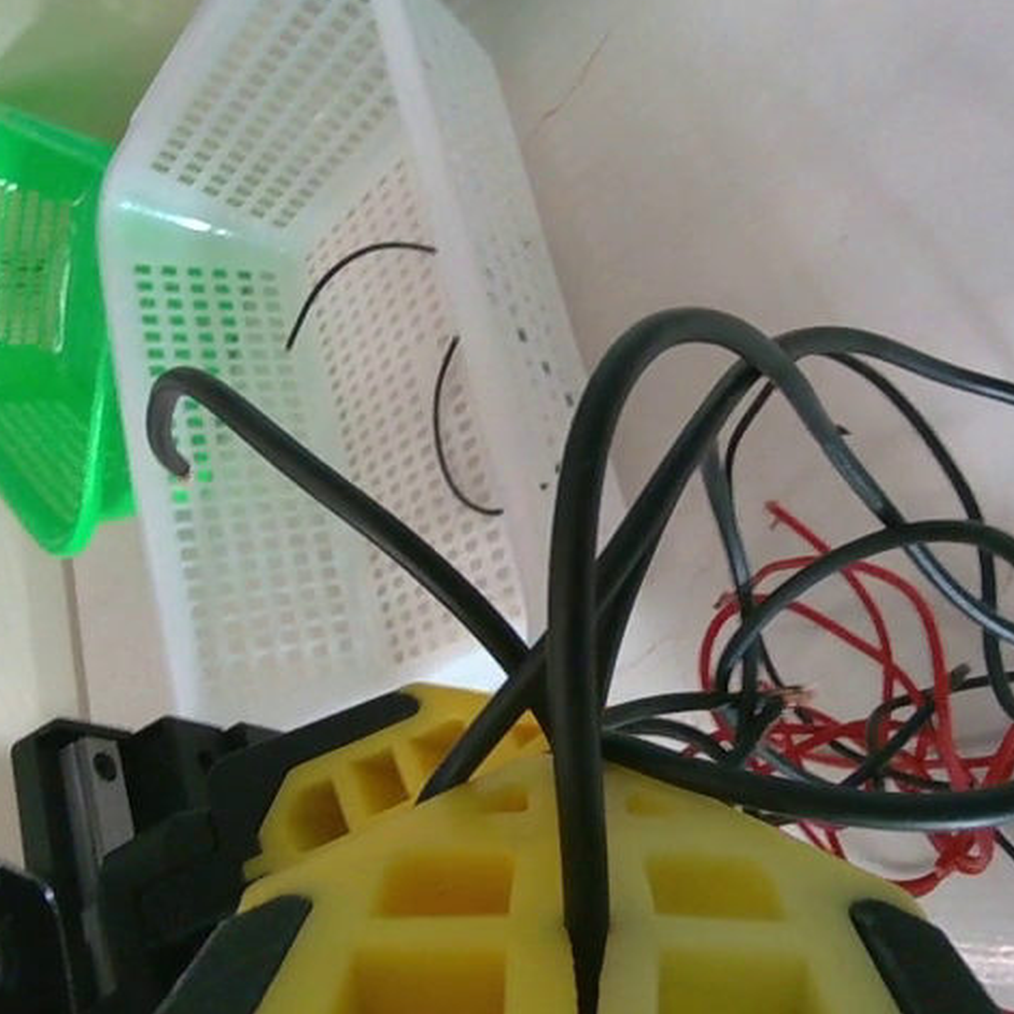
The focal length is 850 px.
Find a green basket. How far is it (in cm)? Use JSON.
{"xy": [24, 364], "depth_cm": 76.2}
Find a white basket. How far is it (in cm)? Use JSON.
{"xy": [321, 121], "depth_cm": 44.0}
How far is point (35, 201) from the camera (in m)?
0.728
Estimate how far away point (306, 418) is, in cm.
49.1
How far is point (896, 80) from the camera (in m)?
0.283
